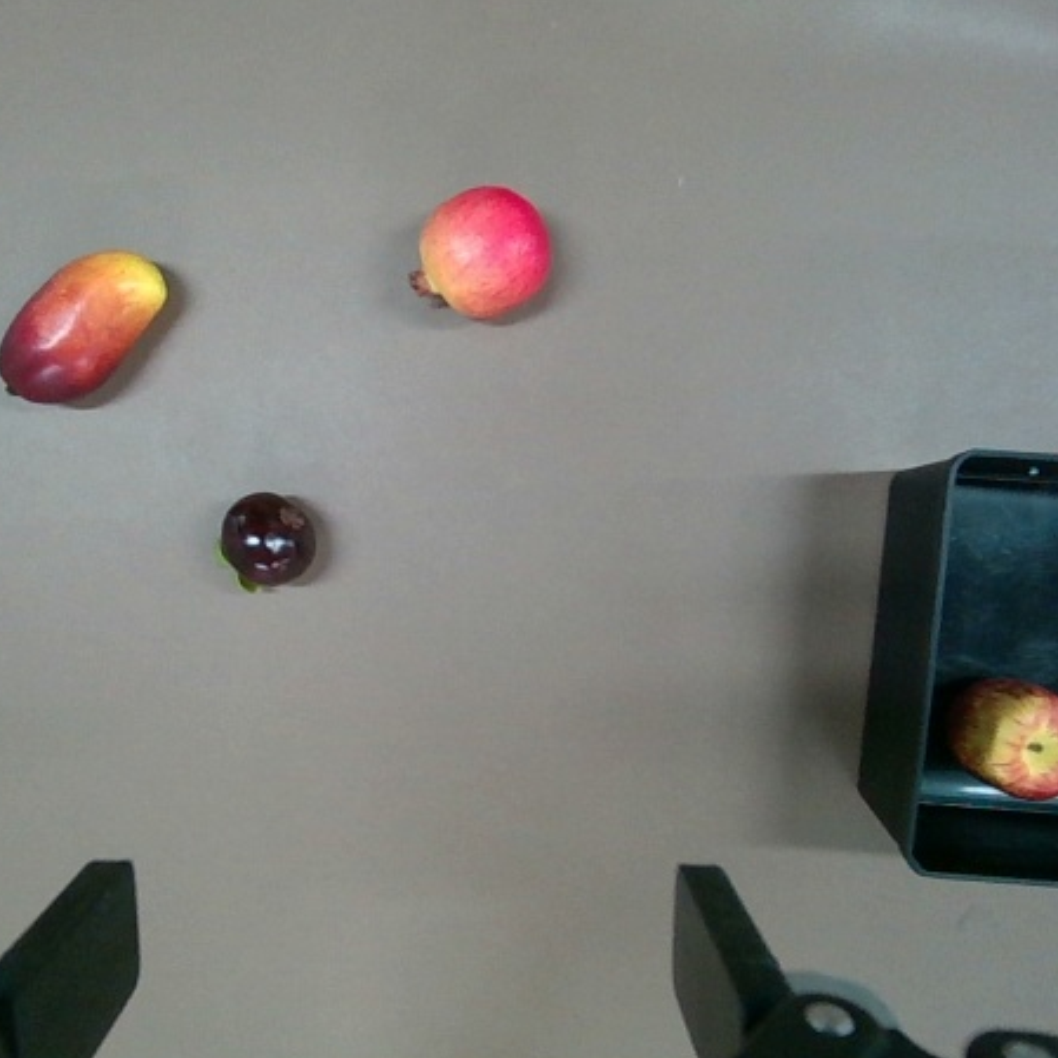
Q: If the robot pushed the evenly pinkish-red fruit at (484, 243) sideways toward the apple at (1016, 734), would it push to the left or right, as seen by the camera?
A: right
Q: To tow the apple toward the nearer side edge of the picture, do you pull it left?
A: no
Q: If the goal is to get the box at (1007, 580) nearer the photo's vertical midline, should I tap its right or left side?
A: right
